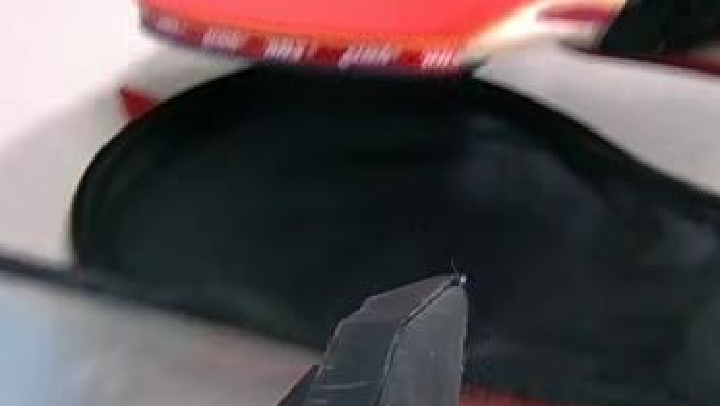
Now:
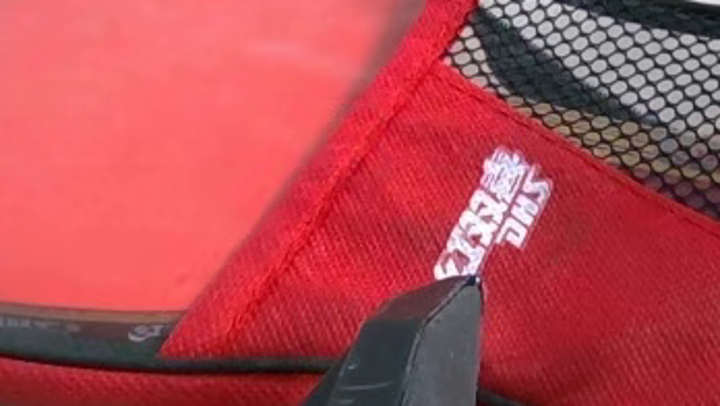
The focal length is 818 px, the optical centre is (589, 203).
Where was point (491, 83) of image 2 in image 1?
moved
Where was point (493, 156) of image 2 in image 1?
moved
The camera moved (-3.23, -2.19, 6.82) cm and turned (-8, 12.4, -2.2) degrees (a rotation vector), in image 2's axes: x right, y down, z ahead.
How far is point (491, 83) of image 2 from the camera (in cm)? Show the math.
In image 1: it moved, so can't triangulate
Estimated depth: about 19.5 cm
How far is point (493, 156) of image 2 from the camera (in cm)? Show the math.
In image 1: it moved, so can't triangulate
Estimated depth: about 17.9 cm
